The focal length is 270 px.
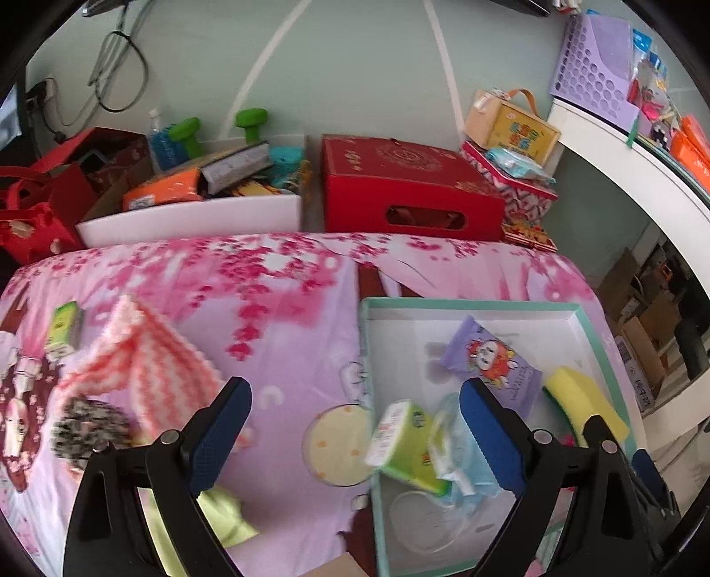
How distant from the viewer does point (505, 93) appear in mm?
402

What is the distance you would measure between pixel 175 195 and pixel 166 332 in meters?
0.220

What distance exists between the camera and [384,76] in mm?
433

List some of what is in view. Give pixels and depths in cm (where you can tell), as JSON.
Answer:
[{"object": "leopard-print scrunchie", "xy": [89, 428]}, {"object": "pink floral cloth", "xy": [284, 319], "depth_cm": 25.4}, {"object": "small green pack", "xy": [64, 326]}, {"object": "tray", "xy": [478, 303], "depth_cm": 25.8}, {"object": "red box", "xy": [408, 187], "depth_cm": 39.6}, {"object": "pink-and-white striped towel", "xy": [147, 359], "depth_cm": 16.4}]

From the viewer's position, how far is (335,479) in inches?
6.68

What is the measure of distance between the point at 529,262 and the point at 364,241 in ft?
0.860

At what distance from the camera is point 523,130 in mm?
436

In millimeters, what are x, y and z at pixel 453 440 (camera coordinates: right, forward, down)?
(67, 159, 91)

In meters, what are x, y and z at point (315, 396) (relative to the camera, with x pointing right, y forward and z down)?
(-0.031, 0.212, 0.074)

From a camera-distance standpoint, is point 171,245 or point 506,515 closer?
point 506,515

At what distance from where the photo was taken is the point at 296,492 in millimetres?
159

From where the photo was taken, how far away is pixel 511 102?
0.429 m

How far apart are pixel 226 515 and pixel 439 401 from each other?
189mm

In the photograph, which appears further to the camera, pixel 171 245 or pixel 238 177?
pixel 238 177

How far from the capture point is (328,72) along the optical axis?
41.7 centimetres

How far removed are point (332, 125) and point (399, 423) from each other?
60.5 cm

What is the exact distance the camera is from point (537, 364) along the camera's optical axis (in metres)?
0.244

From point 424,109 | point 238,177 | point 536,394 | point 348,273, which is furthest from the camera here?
point 424,109
